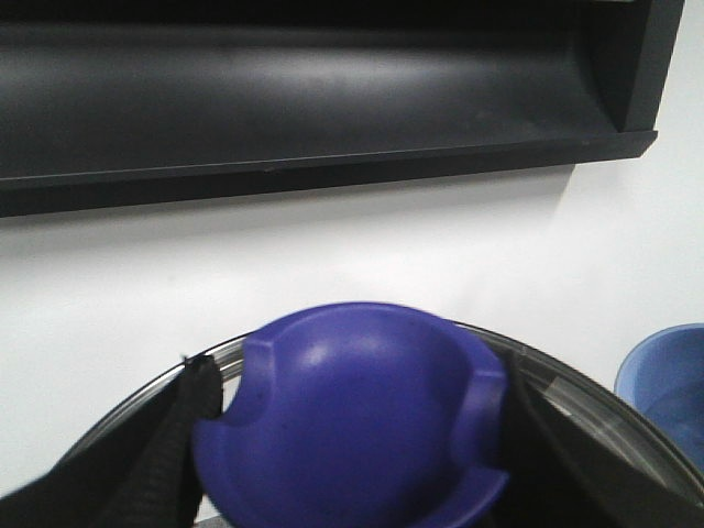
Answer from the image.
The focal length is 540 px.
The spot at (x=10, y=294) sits 371 mm from the camera.
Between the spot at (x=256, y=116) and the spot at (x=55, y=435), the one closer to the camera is the spot at (x=256, y=116).
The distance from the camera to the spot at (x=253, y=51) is 358 mm.
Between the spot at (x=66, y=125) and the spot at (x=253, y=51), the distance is 124 mm.
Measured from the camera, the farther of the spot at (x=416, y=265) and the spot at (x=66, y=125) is the spot at (x=416, y=265).
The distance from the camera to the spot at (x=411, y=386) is 106 mm.
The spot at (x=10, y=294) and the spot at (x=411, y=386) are 361 mm apart.
